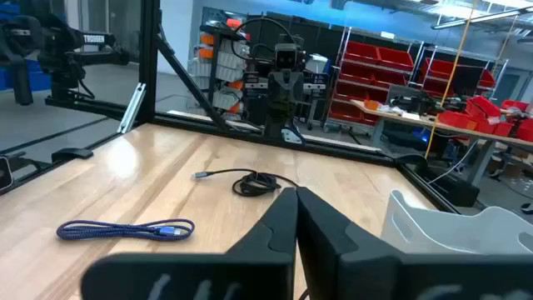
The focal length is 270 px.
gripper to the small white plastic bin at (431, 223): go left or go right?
right
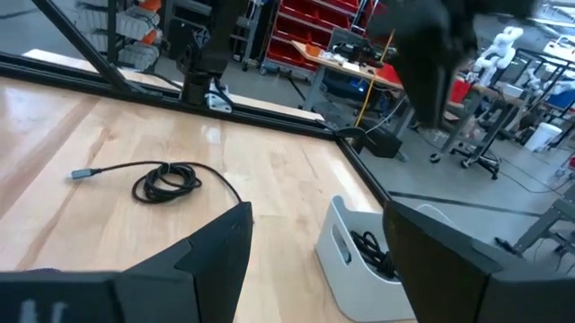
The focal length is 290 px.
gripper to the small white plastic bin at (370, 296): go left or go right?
right
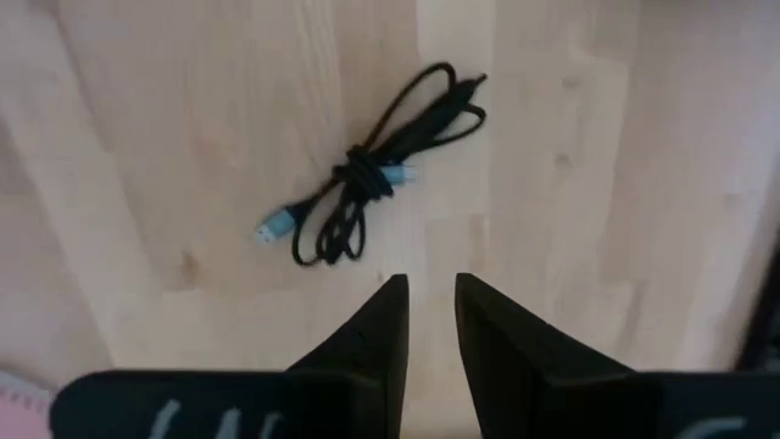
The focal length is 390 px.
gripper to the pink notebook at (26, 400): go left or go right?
left
